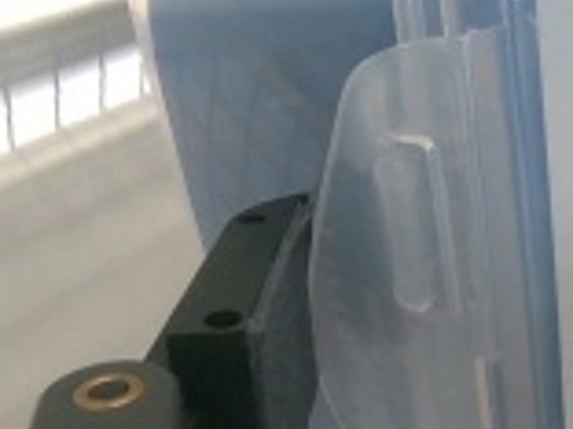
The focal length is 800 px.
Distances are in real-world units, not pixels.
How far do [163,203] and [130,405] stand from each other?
12.54 inches

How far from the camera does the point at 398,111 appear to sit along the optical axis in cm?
10.8

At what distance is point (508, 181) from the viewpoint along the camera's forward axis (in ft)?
0.331

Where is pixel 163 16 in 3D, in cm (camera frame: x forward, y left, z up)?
(15.8, 2.2, 3.7)

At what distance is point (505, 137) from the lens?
9.9 centimetres

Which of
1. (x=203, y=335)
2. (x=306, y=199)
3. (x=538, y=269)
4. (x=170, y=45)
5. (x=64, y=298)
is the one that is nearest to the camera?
(x=203, y=335)

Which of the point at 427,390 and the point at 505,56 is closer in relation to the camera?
the point at 505,56

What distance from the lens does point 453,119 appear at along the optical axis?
0.102 metres

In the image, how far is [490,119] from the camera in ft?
0.326

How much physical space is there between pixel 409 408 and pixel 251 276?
0.052 meters

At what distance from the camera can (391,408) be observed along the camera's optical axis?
0.137 meters

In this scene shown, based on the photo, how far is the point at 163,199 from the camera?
1.288 feet

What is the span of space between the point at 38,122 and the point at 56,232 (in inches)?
3.00

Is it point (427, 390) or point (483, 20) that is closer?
point (483, 20)

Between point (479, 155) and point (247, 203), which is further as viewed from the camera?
point (247, 203)

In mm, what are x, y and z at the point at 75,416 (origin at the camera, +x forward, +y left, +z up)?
(75, 19, -18)

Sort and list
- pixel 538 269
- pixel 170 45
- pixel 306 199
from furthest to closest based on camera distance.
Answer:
pixel 170 45, pixel 306 199, pixel 538 269

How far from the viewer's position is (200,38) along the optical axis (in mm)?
151

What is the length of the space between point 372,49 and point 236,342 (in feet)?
0.171

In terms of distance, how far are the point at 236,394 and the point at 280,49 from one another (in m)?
0.068

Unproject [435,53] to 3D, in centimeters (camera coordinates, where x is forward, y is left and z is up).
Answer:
(10.2, -1.9, 2.0)

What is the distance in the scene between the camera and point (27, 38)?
1.445ft

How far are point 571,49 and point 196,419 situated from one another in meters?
0.070
